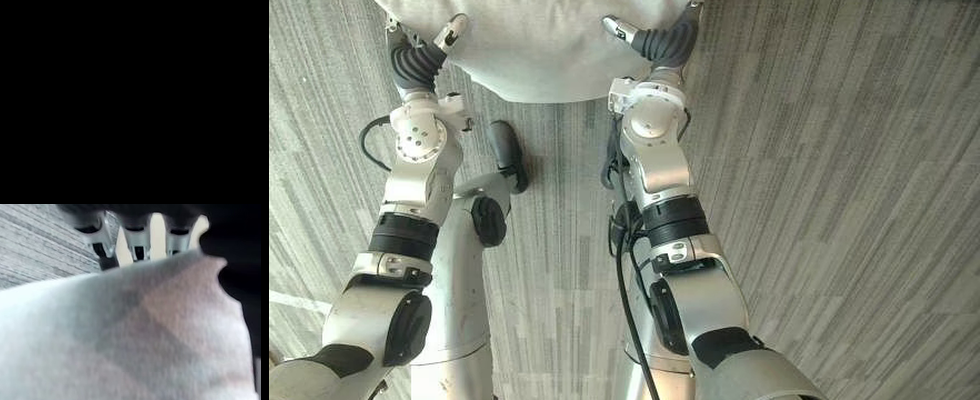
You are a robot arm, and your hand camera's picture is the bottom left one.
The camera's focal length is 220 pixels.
Determine whether the surface at (x=131, y=233) is positioned at a distance of less than 0.3 m from the camera. Write 1 for yes and 0 for no. -> 1
Judging by depth only, is the surface at (x=185, y=250) nearer to the viewer than the surface at (x=232, y=346)? Write 1 for yes and 0 for no. -> 0
What's the depth of the fabric at (x=94, y=386) in this frame? Round it. -> 0.12 m.
